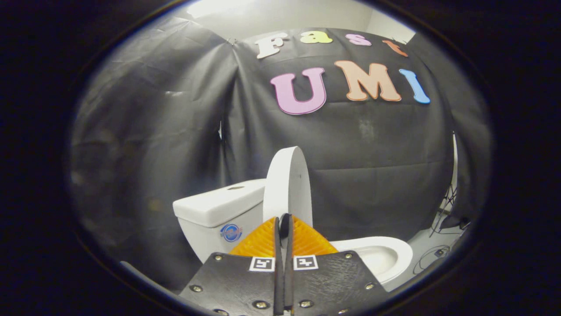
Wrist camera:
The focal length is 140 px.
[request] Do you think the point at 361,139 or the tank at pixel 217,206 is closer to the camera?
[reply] tank at pixel 217,206
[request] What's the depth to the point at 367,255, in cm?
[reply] 37.0
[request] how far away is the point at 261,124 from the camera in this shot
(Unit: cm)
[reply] 75.9
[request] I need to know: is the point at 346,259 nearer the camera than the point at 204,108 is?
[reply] yes
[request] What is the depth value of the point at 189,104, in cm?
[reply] 47.8
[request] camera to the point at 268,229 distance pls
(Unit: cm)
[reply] 11.5
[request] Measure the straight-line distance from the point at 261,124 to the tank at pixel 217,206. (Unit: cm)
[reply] 63.6
